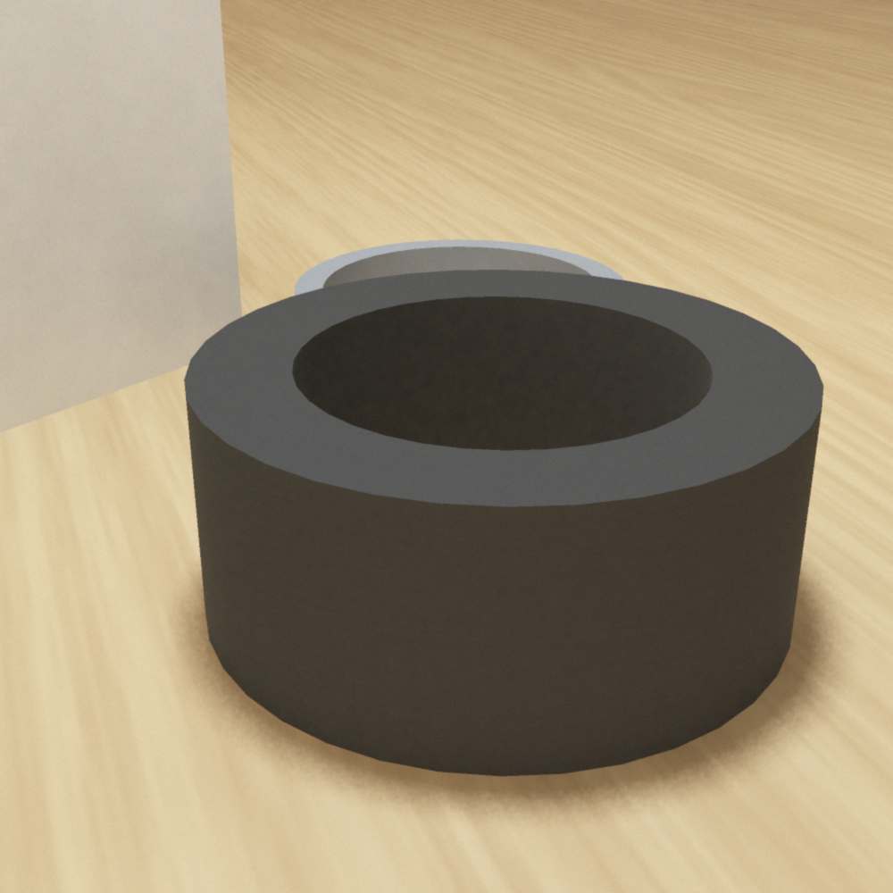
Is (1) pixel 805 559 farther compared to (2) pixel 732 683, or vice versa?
(1) pixel 805 559

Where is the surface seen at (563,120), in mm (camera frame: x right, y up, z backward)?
(63, 176, -695)

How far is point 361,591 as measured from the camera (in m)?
0.196

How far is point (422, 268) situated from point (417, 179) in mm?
191

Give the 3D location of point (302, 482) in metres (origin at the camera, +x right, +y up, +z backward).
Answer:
(-0.022, -0.005, -0.193)

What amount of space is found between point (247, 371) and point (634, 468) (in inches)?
2.97

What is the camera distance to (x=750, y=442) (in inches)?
8.02

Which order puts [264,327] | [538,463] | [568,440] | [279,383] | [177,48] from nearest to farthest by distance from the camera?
1. [538,463]
2. [279,383]
3. [264,327]
4. [568,440]
5. [177,48]

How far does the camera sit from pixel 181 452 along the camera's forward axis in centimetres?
31.3

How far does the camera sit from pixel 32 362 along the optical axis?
0.325m

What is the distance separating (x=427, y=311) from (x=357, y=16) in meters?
0.920

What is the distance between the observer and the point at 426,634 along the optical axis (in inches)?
7.67

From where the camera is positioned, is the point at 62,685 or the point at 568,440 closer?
the point at 62,685

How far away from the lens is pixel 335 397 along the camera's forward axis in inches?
10.24

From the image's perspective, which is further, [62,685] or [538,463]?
[62,685]

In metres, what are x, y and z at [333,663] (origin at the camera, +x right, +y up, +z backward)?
(-0.018, -0.034, -0.204)

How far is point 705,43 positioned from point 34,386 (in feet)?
2.497

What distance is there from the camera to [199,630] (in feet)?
0.794

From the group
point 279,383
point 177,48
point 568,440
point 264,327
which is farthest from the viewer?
point 177,48

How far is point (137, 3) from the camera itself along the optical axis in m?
0.321

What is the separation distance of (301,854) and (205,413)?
0.072 m

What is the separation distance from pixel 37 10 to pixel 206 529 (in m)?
0.149

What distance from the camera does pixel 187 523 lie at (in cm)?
28.0
